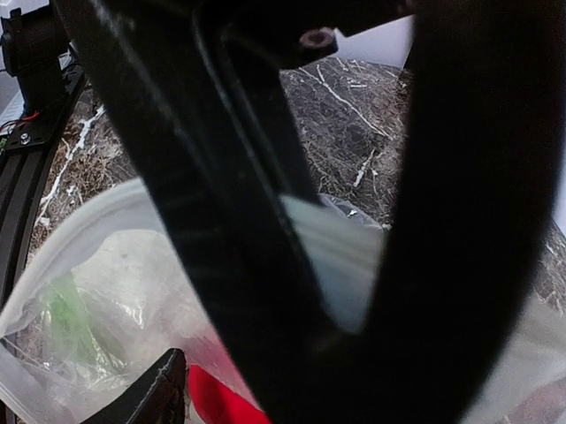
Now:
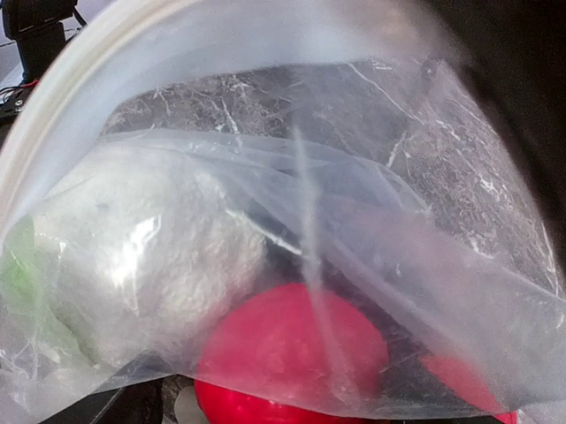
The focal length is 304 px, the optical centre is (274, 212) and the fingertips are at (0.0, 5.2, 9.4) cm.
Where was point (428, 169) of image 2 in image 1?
[393, 184]
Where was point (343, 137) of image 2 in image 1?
[316, 160]
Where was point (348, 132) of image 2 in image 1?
[320, 155]
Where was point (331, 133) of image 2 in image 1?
[304, 157]
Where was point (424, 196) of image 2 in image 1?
[387, 210]
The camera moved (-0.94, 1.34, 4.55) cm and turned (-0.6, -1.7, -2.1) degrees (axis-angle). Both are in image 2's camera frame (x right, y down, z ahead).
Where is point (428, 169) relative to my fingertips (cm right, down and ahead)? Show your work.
In image 1: (393, 184)
Lens distortion: too large to triangulate
Depth ≈ 28.2 cm
Right of the camera ≈ 15.8 cm
Down from the camera ≈ -4.5 cm
From the fingertips = (right, down, depth) - fingertips = (15.8, -4.5, 28.2) - (0.0, 5.2, 9.4) = (15.8, -9.7, 18.8) cm
If I closed now, would that point be between the fingertips? no
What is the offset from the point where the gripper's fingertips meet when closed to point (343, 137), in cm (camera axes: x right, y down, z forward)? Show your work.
In image 1: (316, 160)
Lens distortion: too large to triangulate
Depth ≈ 28.6 cm
Right of the camera ≈ 6.8 cm
Down from the camera ≈ -7.4 cm
From the fingertips = (right, down, depth) - fingertips = (6.8, -7.4, 28.6) - (0.0, 5.2, 9.4) = (6.8, -12.6, 19.2) cm
If I closed now, would that point be between the fingertips? no
